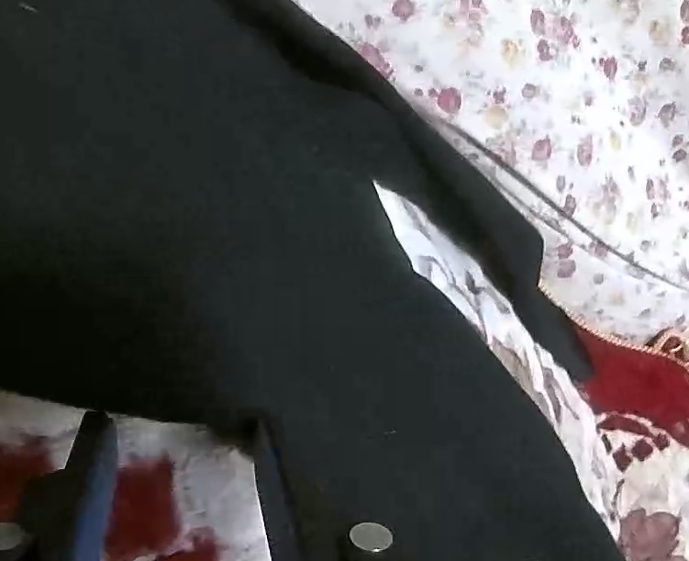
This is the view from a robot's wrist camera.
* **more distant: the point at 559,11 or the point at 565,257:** the point at 565,257
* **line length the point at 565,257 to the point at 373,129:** 37.9cm
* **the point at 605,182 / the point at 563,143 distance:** 8.3cm
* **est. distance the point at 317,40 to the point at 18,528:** 28.7cm
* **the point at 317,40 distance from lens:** 29.6cm
